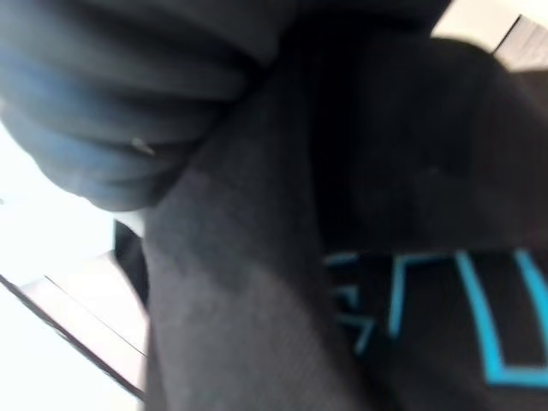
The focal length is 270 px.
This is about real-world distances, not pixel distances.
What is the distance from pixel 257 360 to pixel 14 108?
0.396 ft

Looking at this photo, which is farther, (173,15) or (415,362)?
(415,362)

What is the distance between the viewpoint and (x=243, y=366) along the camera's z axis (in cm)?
9.0

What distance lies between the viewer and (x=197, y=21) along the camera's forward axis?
0.070m

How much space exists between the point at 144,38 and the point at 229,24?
0.025 m

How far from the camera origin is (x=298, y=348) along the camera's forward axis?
0.085 meters

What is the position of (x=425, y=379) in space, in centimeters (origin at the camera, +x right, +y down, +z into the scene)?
(5.7, 5.5, 9.3)

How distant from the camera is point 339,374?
82mm

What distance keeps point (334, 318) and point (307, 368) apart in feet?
0.060

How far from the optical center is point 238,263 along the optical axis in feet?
0.318

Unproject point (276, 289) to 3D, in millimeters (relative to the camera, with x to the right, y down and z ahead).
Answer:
(5, 24, 90)

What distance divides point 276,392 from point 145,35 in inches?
4.44

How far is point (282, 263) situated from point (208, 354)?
42 mm

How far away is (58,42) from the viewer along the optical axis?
7.0cm

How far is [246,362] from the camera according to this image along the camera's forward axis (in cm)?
9.0

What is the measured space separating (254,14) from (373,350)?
12.1 cm

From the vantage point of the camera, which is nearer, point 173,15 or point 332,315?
point 173,15

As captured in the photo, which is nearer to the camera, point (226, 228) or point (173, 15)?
point (173, 15)

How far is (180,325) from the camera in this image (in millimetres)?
105

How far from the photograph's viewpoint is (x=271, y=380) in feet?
0.278

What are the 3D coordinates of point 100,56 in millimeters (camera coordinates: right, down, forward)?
(-45, -46, 76)
